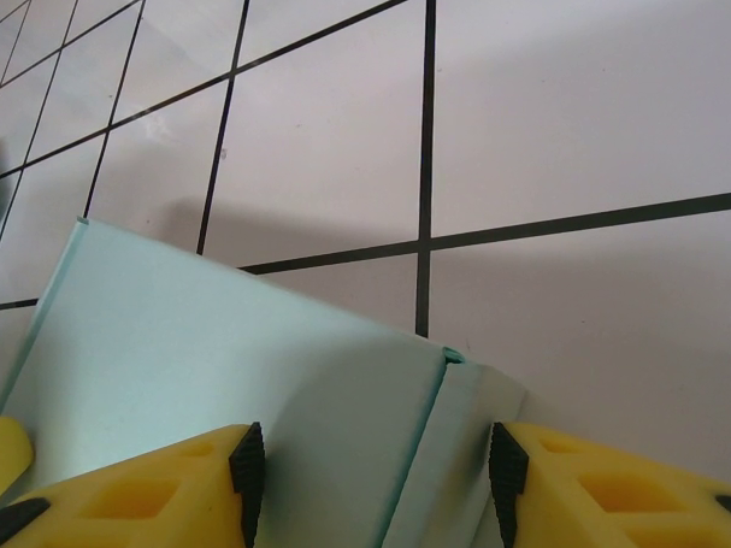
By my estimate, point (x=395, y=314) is 13.7 cm from the camera.
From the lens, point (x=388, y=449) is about 8.6 cm away.
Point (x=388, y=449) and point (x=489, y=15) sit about 13.8 cm from each other.
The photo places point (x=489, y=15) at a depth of 15.2 cm.
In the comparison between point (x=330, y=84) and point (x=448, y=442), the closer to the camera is point (x=448, y=442).
